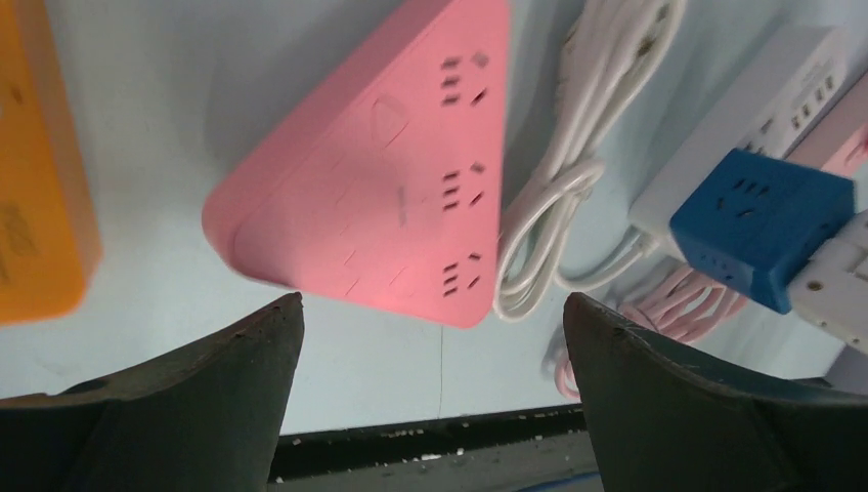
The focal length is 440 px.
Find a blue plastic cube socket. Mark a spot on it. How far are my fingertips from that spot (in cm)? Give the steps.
Where the fingertips would meet: at (432, 303), depth ≈ 14.9 cm
Blue plastic cube socket: at (767, 207), depth ≈ 22.4 cm
Forward = object depth − fingertip depth = 22.4 − 14.9 = 7.5 cm
Right of the fingertips ≈ 17.1 cm
Down from the fingertips ≈ -3.9 cm
Total distance = √(forward² + right² + down²) = √(7.5² + 17.1² + (-3.9)²) = 19.1 cm
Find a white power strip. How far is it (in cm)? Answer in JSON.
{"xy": [779, 94], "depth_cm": 25.8}
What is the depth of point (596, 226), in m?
0.278
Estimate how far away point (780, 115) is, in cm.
26.7
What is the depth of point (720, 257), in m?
0.236
